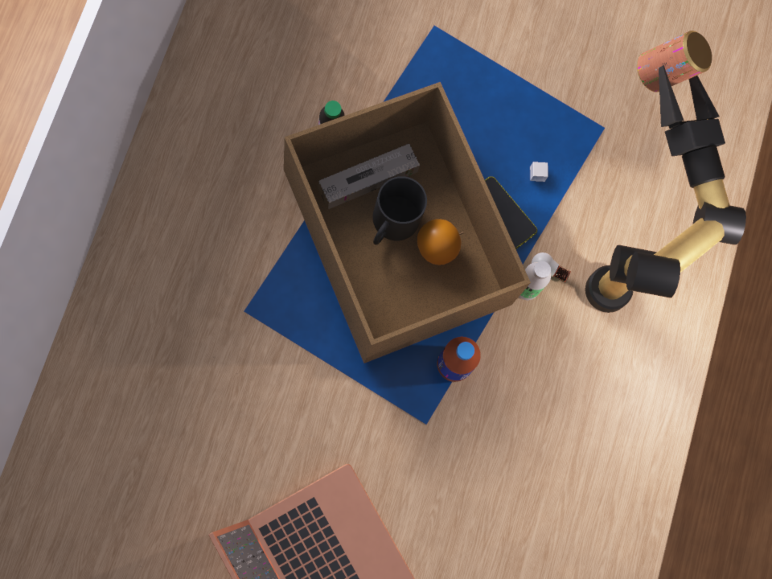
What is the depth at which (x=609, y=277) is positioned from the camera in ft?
7.14

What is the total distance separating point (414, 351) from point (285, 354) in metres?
0.24

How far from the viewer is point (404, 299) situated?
223.7cm

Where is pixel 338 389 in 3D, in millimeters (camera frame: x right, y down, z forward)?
(-85, 182, 2191)

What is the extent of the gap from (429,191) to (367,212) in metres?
0.12

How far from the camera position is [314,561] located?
2.10 m

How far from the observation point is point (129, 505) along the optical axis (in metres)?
2.11

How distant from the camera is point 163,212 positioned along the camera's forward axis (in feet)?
7.35

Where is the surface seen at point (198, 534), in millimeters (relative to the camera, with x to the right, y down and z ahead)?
(-328, 428, 2106)

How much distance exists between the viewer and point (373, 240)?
219.6 centimetres

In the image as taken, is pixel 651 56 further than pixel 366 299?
No

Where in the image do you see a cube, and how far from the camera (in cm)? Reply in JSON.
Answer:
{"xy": [539, 171], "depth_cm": 229.6}

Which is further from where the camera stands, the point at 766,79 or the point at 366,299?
the point at 766,79

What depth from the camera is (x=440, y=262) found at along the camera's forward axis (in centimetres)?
220.9

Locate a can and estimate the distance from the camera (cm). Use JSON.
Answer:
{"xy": [675, 60], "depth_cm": 204.1}

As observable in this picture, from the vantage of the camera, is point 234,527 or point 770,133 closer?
point 234,527

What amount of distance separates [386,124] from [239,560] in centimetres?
83.5

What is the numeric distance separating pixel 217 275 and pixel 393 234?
33.3 cm

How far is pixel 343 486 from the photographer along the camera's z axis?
2.14 metres
